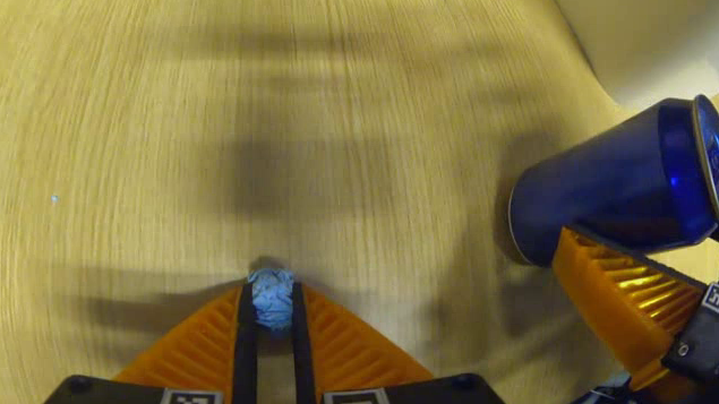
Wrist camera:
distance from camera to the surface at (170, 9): 152 mm
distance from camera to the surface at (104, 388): 63 mm
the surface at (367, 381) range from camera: 94 mm
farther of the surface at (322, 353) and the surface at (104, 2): the surface at (104, 2)
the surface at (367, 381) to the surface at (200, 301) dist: 85 mm
